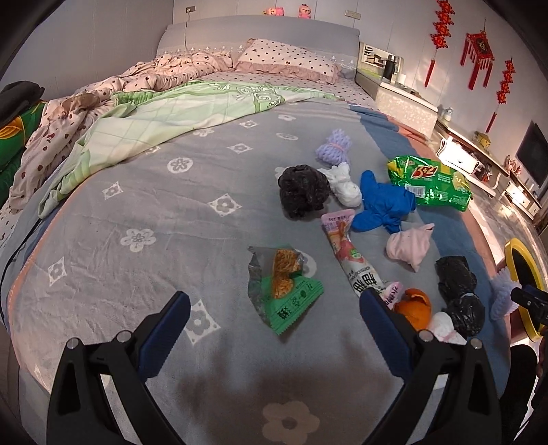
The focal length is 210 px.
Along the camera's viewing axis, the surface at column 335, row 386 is one hundred thirty-eight millimetres out.
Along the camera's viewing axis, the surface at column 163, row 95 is five hundred forty-six millimetres out.
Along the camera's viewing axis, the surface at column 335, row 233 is two hundred thirty-four millimetres out.
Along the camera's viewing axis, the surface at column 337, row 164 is three hundred forty-eight millimetres out.
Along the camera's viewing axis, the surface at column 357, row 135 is four hundred sixty-one millimetres out.
